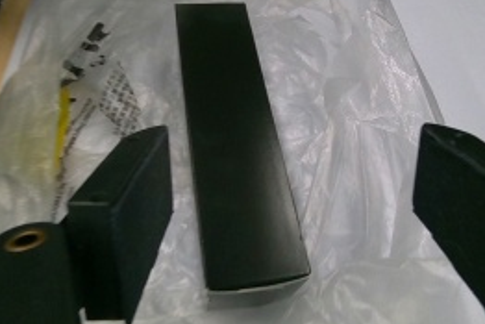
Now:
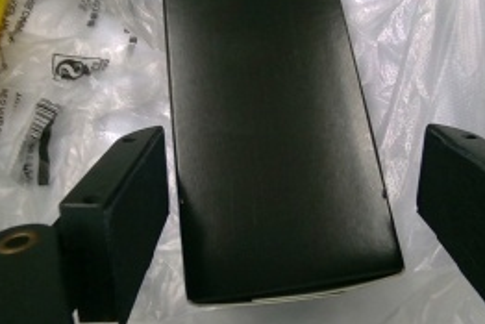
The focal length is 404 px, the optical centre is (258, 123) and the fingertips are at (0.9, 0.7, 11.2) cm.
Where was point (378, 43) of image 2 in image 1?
[301, 162]
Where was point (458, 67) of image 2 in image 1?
[345, 179]
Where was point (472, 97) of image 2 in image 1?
[355, 196]
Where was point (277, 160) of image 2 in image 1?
[248, 219]
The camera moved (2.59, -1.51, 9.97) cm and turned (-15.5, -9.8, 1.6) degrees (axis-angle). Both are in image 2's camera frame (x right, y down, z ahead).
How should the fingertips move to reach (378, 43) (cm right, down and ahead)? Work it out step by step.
In image 1: (301, 162)
Lens distortion: small
Without the rotation = (301, 162) rotated by (15.5, 9.8, -1.6) degrees = (374, 49)
Shift in y = 49 - 43 = 6 px, too small to triangulate
Depth by eye ≈ 16.3 cm
Right of the camera = (x - centre x) × depth / focal length = (378 - 258) × 16.3 / 404 = 4.8 cm
Down from the camera = (y - centre y) × depth / focal length = (43 - 123) × 16.3 / 404 = -3.2 cm
Offset = (right, down, depth) - fingertips = (4.8, -3.2, 16.3) - (0.9, 0.7, 11.2) = (3.9, -3.9, 5.1) cm
Between the fingers? no
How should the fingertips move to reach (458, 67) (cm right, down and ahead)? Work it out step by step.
In image 1: (345, 179)
Lens distortion: small
Without the rotation = (345, 179) rotated by (15.5, 9.8, -1.6) degrees = (421, 65)
Shift in x = 421 - 458 = -37 px
Pixels from centre = 421 - 258 = 163 px
Depth = (focal length × move right - pixels from centre × move ahead) / shift = (404 × 2.59 - 163 × 9.97) / (-37) = (1046.36 - 1625.11) / (-37) = -578.75 / (-37) = 15.6 cm
Right of the camera = (x - centre x) × depth / focal length = (458 - 258) × 15.6 / 404 = 7.7 cm
Down from the camera = (y - centre y) × depth / focal length = (67 - 123) × 15.6 / 404 = -2.2 cm
Offset = (right, down, depth) - fingertips = (7.7, -2.2, 15.6) - (0.9, 0.7, 11.2) = (6.8, -2.9, 4.4) cm
Between the fingers? no
